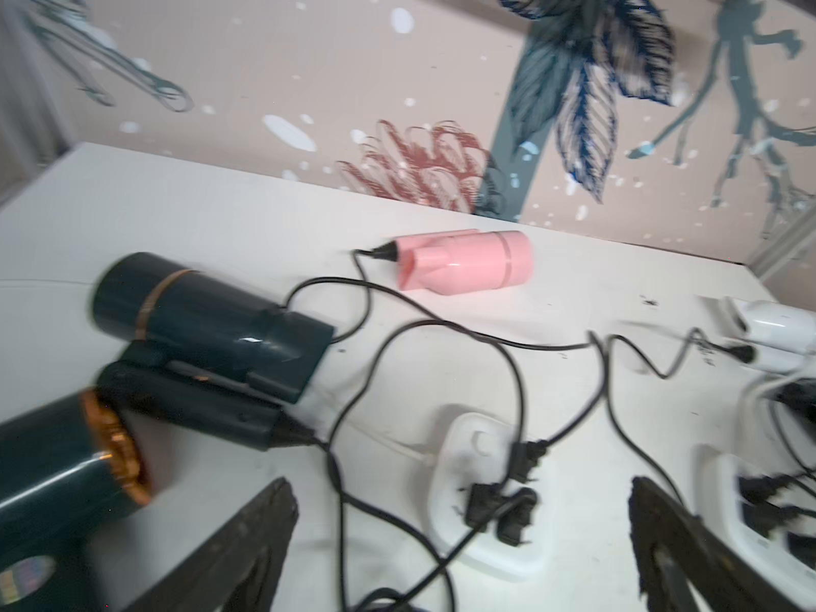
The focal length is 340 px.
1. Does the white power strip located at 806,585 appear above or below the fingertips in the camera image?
In the camera image, the white power strip located at 806,585 is below the fingertips.
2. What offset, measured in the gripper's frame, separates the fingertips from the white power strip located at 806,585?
The move is 292 millimeters right, 243 millimeters down and 93 millimeters forward.
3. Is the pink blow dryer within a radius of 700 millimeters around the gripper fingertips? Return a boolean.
True
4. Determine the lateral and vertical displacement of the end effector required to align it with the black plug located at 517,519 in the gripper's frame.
Shift 39 millimeters right and 139 millimeters down.
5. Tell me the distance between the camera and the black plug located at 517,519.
The depth is 230 millimeters.
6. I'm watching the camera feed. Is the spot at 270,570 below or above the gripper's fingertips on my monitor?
The spot at 270,570 appears below the gripper's fingertips in the frame.
